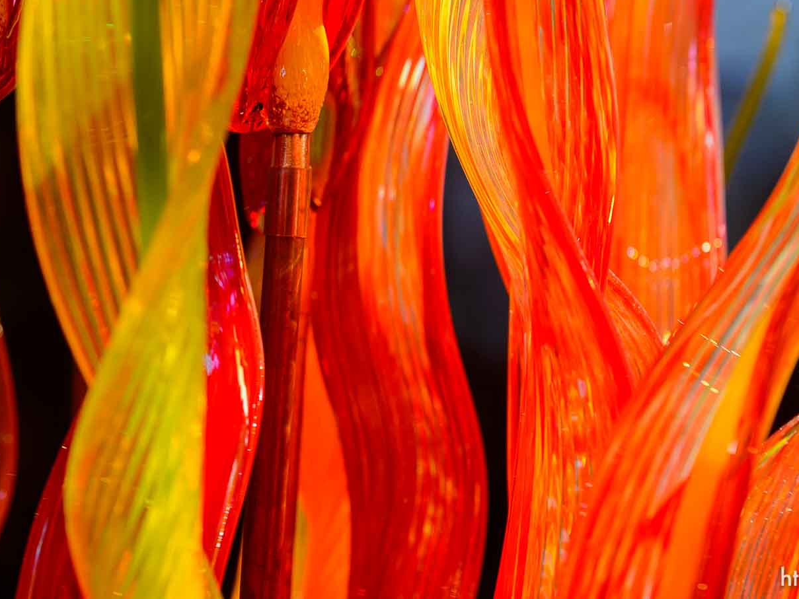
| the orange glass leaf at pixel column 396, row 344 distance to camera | 93.5 centimetres |
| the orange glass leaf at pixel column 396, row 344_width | 7.3 centimetres |
